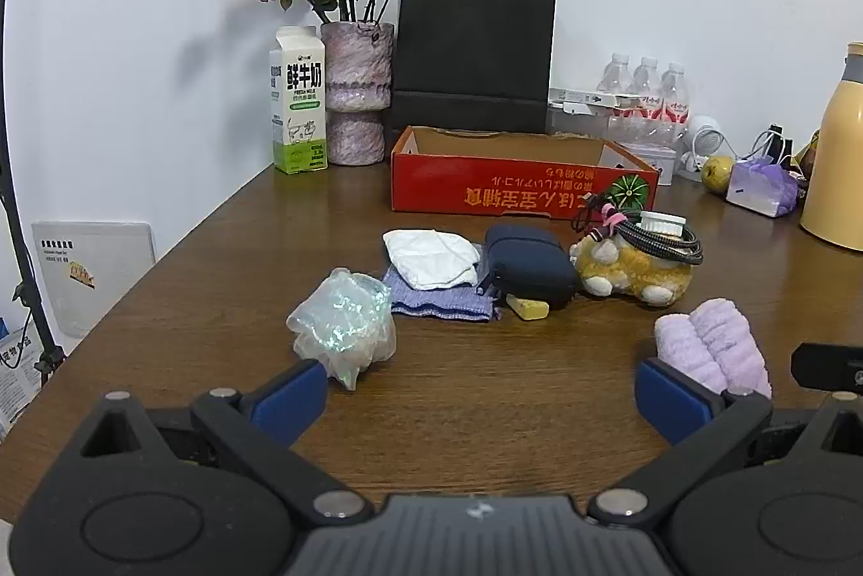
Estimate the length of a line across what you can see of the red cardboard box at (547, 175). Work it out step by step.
Actual span ≈ 32.3 cm
Endpoints: (392, 168), (657, 180)
Span in pixels = √((657 − 392)² + (180 − 168)²) = 265 px
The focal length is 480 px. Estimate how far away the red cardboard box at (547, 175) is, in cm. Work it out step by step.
Depth = focal length × actual span ÷ span in pixels = 480 × 32.3 ÷ 265 = 58.5 cm
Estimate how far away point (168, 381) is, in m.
0.249
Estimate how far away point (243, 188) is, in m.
0.636
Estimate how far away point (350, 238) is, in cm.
48.8
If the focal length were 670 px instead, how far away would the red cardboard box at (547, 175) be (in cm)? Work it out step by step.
Depth = focal length × actual span ÷ span in pixels = 670 × 32.3 ÷ 265 = 81.7 cm
